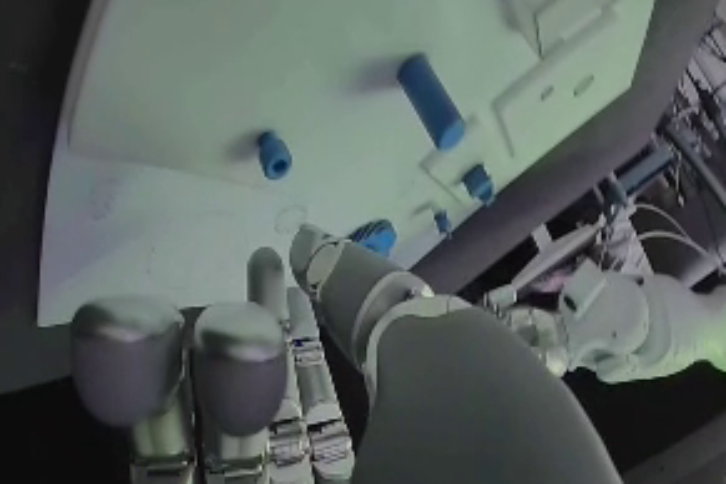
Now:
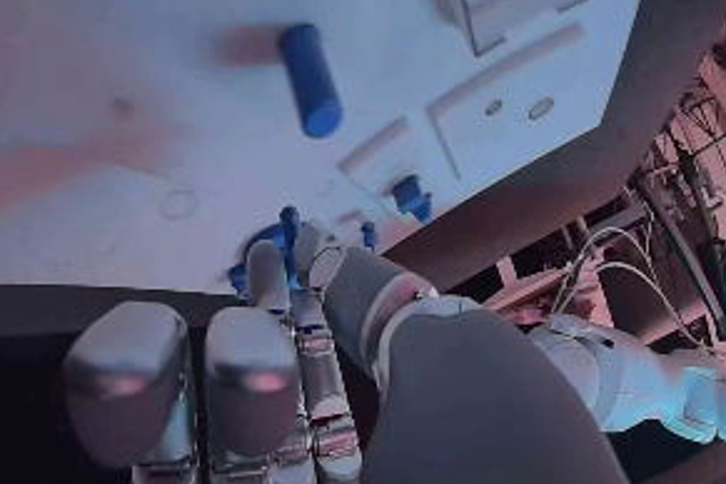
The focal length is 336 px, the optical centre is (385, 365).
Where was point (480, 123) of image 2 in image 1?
[535, 108]
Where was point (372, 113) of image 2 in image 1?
hidden
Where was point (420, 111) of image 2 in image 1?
[487, 106]
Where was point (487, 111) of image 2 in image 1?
[541, 96]
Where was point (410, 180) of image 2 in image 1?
[478, 168]
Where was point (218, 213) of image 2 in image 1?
[319, 222]
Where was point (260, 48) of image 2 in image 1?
[381, 77]
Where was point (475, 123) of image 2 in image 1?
[531, 109]
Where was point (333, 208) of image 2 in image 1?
[409, 203]
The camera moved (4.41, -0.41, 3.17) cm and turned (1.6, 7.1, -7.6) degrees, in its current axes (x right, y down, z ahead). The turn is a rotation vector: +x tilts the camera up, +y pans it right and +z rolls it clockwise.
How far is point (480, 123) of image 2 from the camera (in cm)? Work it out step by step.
Match in image 1: (535, 108)
Lens distortion: too large to triangulate
Depth ~ 21.4 cm
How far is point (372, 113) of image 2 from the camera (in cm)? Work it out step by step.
Match in image 1: hidden, so can't triangulate
Depth ~ 17.8 cm
